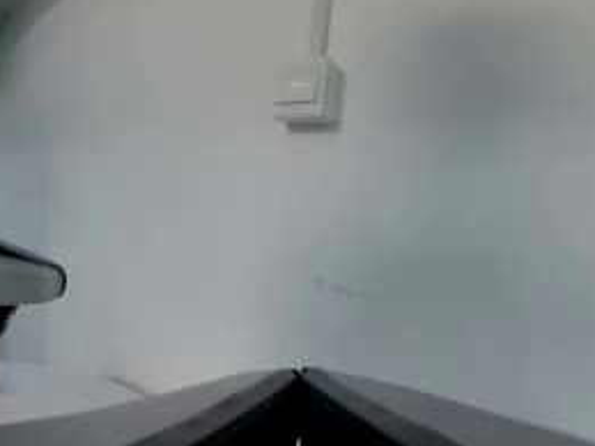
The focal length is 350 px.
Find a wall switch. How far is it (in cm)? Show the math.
Pixel: (306, 93)
Edges: (276, 90), (341, 90)
Apparent size = 341 - 276 = 65 px
Physical size ~ 9.1 cm
Distance from the camera = focal length * physical size / apparent size = 350 * 9.1 / 65 = 49.0 cm
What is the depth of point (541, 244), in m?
0.329
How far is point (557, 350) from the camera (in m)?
0.306
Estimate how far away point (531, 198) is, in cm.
33.8
